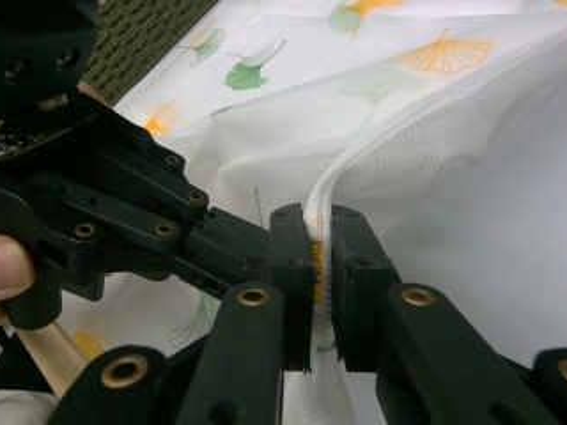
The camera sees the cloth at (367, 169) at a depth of 12.6 cm.
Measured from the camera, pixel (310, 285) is 7.9 cm away.
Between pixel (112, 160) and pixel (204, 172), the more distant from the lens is pixel (204, 172).
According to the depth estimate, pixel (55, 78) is 12.8 cm from the camera.
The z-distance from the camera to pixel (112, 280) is 24.8 cm.
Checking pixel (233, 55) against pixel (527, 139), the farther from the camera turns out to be pixel (233, 55).
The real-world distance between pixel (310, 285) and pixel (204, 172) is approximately 20.2 cm.
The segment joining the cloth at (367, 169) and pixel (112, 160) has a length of 9.2 cm.
